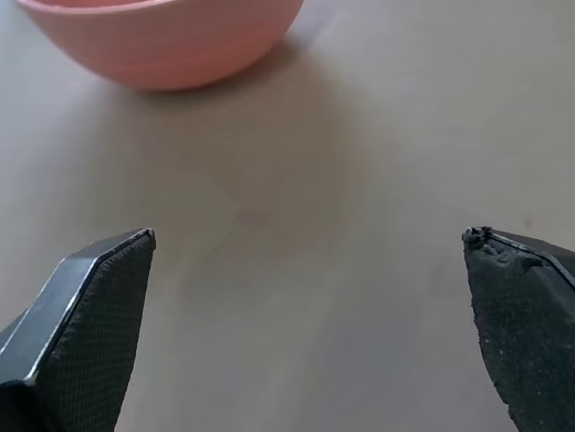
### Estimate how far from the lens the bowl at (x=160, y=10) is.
It's roughly 13.7 cm from the lens.

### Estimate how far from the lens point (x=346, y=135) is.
It's roughly 16.7 cm from the lens.

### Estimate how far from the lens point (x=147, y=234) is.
It's roughly 9.7 cm from the lens.

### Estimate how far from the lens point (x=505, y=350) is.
It's roughly 8.4 cm from the lens.

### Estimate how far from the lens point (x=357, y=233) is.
It's roughly 13.8 cm from the lens.

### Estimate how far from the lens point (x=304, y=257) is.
It's roughly 13.4 cm from the lens.

